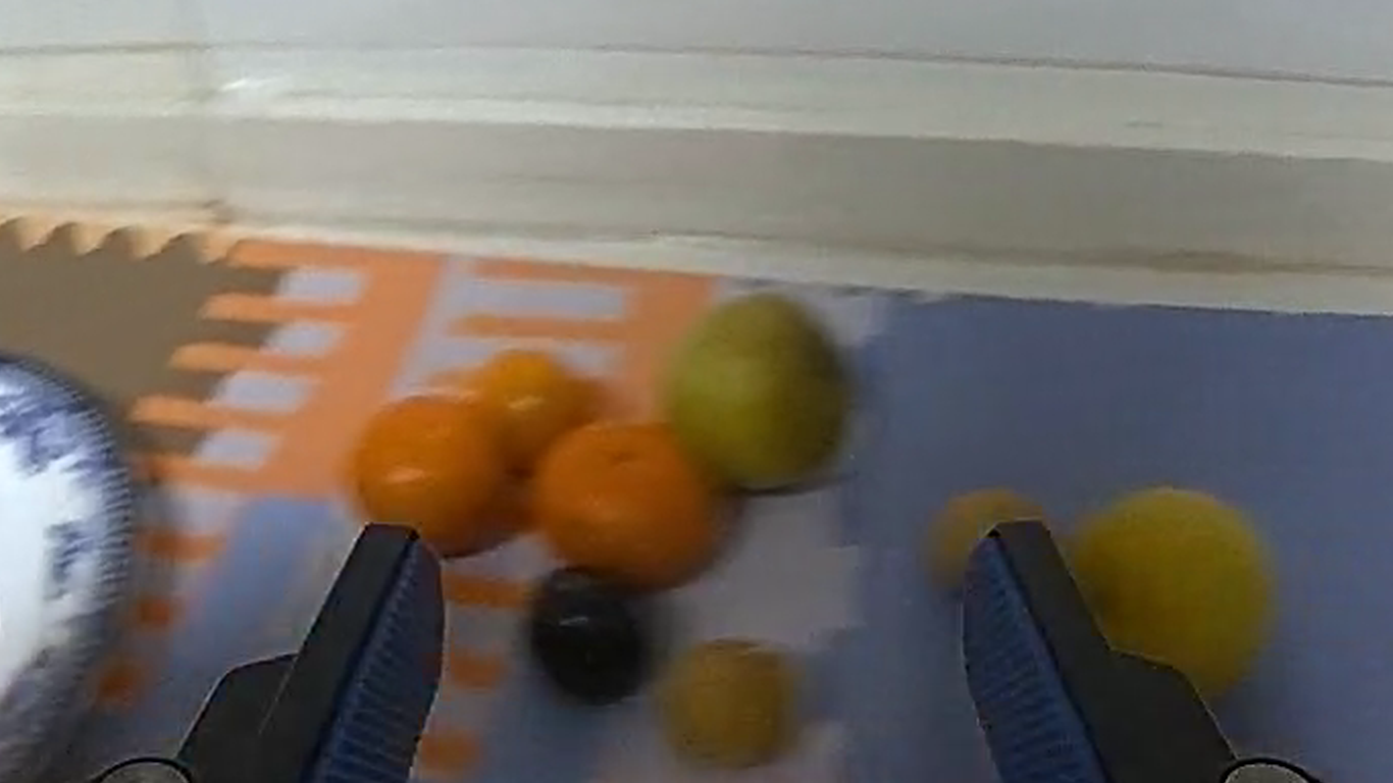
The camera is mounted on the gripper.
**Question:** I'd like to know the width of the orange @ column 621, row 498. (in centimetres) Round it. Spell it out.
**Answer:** Four centimetres.

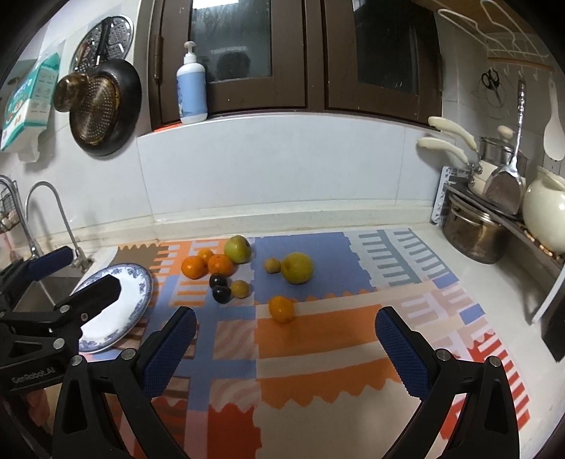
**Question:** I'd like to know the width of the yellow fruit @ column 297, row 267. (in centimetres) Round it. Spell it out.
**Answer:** Five centimetres.

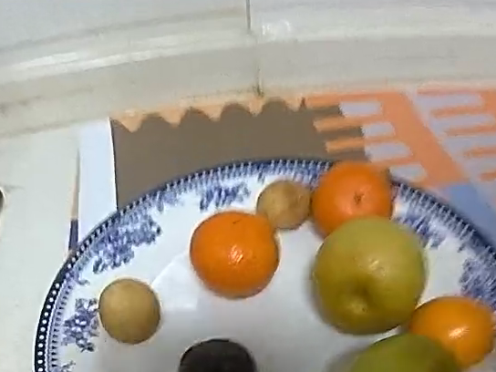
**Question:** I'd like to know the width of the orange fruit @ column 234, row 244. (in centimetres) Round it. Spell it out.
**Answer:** Four centimetres.

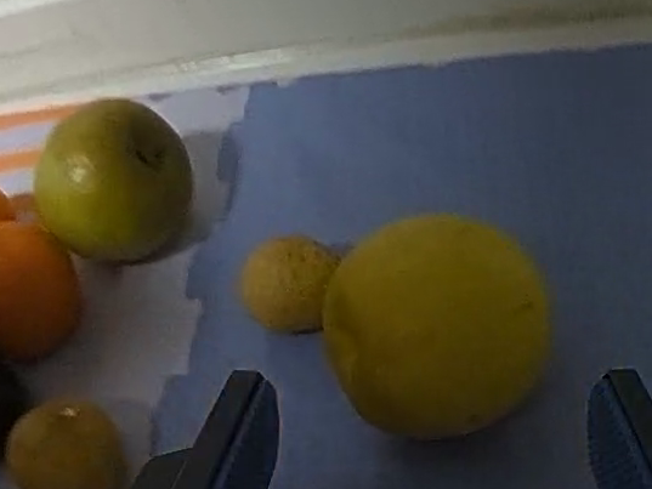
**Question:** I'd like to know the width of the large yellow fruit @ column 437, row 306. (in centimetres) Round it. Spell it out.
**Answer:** Five centimetres.

